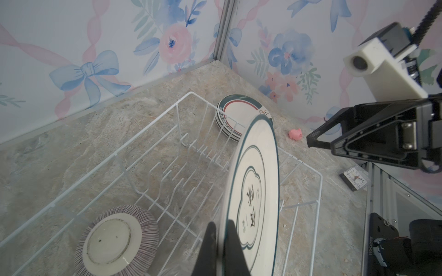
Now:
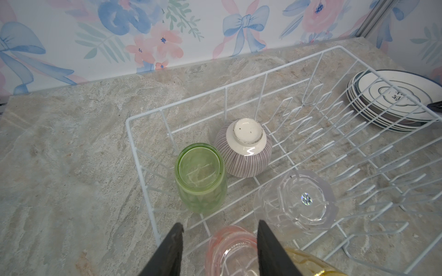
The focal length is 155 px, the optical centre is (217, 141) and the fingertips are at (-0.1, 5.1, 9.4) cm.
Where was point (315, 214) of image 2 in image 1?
out of view
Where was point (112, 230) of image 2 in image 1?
out of view
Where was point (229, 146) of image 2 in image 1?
[90, 273]
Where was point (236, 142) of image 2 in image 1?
[97, 265]
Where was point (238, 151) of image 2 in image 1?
[103, 273]
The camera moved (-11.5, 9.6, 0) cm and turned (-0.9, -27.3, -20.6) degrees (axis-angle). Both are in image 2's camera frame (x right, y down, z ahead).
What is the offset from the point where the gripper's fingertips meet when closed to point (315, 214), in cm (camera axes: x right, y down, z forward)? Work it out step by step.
Same point in image 1: out of view, so can't triangulate
Depth ≈ 17.4 cm
Right of the camera ≈ 11.0 cm
Down from the camera ≈ 7.7 cm
From the fingertips = (right, down, depth) - fingertips = (11.0, 7.7, 17.4) - (-0.1, 5.1, 9.4) = (11.1, 2.6, 8.0) cm
Between the fingers? no
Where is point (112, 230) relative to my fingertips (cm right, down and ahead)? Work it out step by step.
Same point in image 1: out of view, so can't triangulate
Depth ≈ 25.2 cm
Right of the camera ≈ -17.1 cm
Down from the camera ≈ 13.6 cm
From the fingertips = (right, down, depth) - fingertips = (-17.1, 13.6, 25.2) - (-0.1, 5.1, 9.4) = (-17.0, 8.5, 15.8) cm
Between the fingers? no
